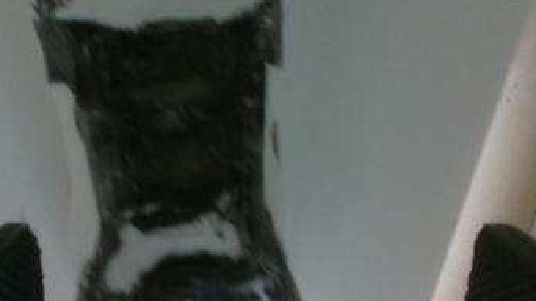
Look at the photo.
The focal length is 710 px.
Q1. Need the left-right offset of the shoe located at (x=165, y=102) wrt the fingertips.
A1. Left 1.6 centimeters

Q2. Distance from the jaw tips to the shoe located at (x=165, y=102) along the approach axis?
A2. Roughly 2.0 centimeters

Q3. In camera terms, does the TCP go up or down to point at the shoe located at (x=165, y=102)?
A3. Up

